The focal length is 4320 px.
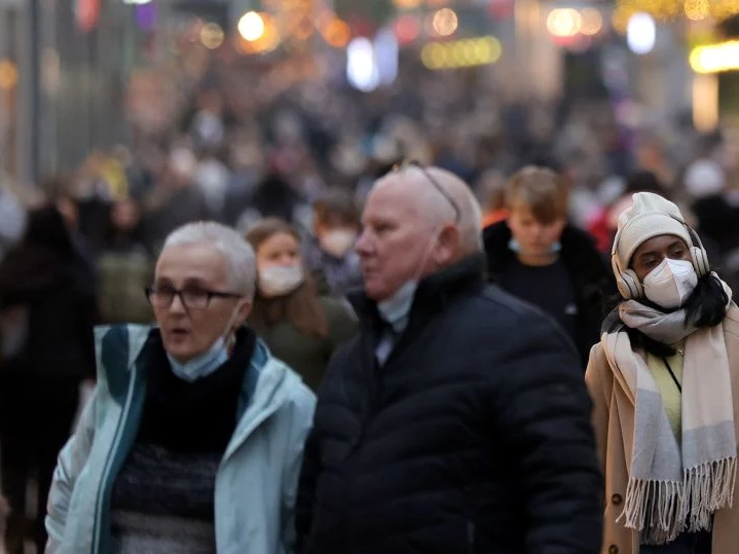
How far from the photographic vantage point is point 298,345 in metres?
16.5

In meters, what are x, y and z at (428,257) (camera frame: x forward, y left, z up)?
(10.05, -0.14, 0.05)

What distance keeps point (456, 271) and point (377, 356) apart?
28 cm

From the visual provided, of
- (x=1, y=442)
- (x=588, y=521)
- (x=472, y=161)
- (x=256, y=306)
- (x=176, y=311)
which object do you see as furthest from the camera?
(x=472, y=161)

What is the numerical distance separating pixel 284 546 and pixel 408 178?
1210mm

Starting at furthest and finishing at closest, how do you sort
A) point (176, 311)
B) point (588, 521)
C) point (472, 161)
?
point (472, 161) → point (176, 311) → point (588, 521)

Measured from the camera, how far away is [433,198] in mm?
10086

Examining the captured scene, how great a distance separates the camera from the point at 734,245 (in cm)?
2540

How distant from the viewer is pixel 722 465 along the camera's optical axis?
11419 mm

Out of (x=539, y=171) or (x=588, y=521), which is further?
(x=539, y=171)

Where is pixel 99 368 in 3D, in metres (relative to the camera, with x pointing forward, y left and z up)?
(11.18, 0.70, -0.24)

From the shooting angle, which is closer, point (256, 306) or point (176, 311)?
point (176, 311)

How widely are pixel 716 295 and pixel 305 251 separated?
40.6 feet

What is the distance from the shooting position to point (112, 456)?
35.7ft

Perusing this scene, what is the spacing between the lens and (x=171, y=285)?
444 inches

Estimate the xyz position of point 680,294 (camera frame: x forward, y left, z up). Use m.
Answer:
(11.52, -0.83, -0.05)

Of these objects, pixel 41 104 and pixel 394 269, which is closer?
pixel 394 269

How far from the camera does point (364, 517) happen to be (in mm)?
9734

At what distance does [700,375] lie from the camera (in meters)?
11.5

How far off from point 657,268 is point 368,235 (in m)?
1.72

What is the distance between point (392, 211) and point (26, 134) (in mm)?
54461

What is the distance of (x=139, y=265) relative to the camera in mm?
24926

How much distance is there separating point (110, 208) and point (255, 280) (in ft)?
88.7
